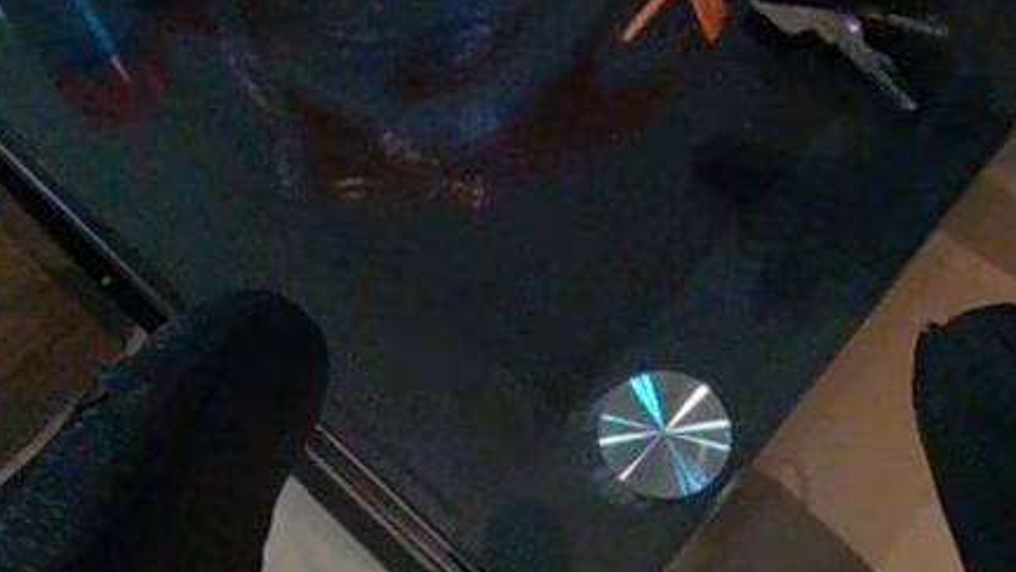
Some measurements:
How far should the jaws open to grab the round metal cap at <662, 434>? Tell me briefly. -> Just about 30 millimeters.
